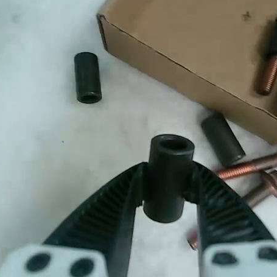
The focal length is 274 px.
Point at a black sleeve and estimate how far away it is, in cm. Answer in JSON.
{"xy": [168, 168], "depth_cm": 11.4}
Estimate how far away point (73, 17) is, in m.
0.24
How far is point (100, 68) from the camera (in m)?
0.23
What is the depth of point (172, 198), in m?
0.12
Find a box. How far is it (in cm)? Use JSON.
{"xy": [173, 64], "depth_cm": 18.0}
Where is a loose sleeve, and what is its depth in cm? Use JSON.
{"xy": [87, 76], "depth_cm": 20.5}
